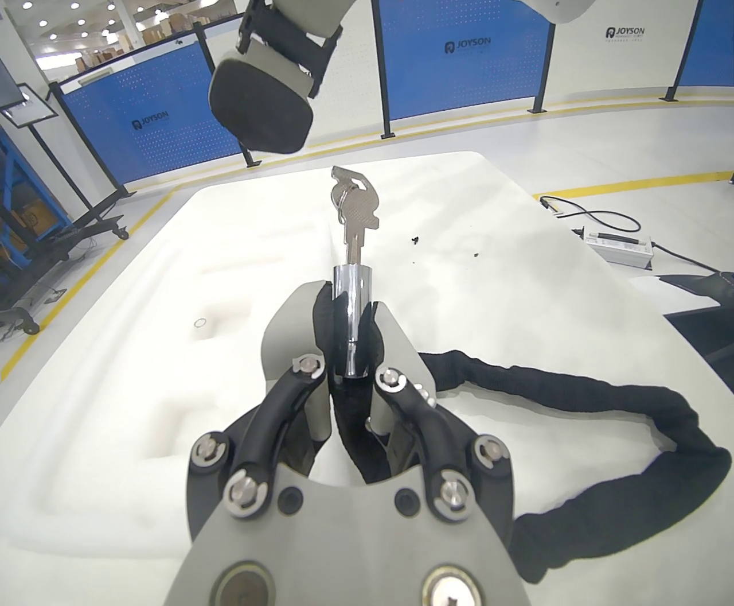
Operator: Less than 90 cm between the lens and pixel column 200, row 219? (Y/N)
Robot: Y
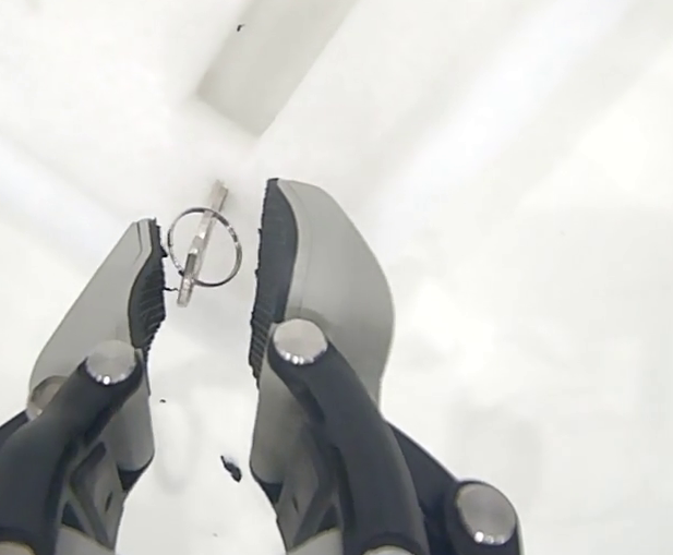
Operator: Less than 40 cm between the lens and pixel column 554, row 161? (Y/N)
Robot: Y
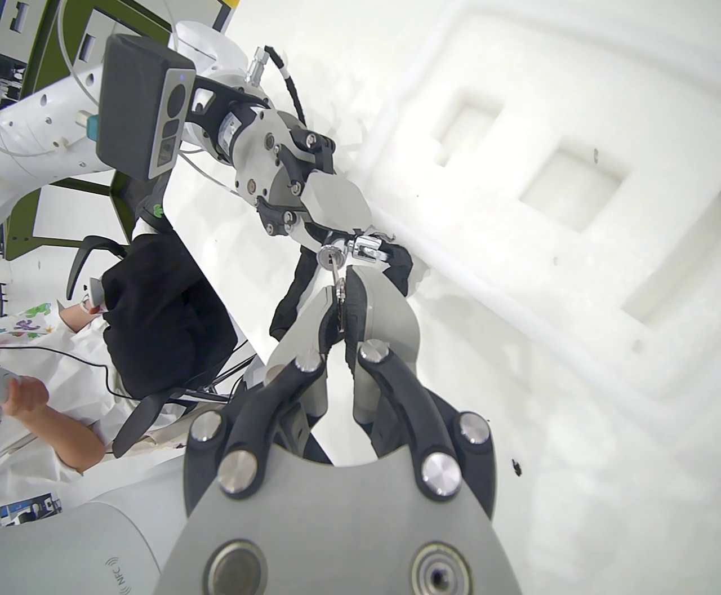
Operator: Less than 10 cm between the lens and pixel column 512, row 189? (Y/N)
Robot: N
